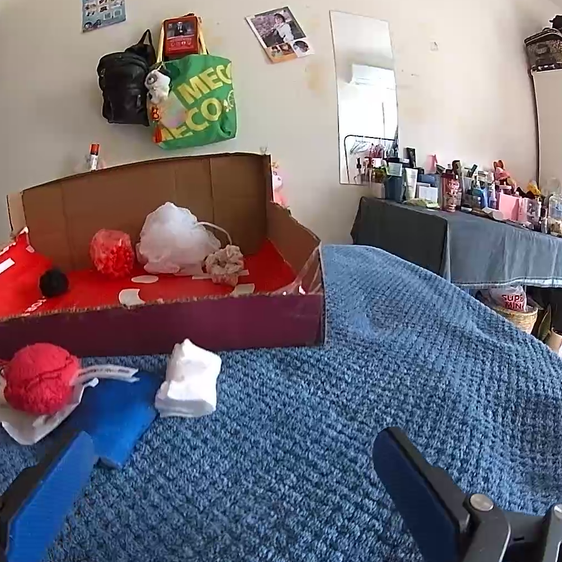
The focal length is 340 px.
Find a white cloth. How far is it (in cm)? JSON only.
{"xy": [186, 394], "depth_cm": 16.8}
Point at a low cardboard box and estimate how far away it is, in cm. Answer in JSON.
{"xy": [226, 191], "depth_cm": 41.6}
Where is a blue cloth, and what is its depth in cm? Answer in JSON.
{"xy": [248, 537], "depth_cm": 10.5}
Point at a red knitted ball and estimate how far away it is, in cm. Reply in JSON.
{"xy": [41, 371], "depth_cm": 14.9}
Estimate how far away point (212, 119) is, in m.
1.096
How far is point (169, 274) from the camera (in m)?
0.400
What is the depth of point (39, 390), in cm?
14.3
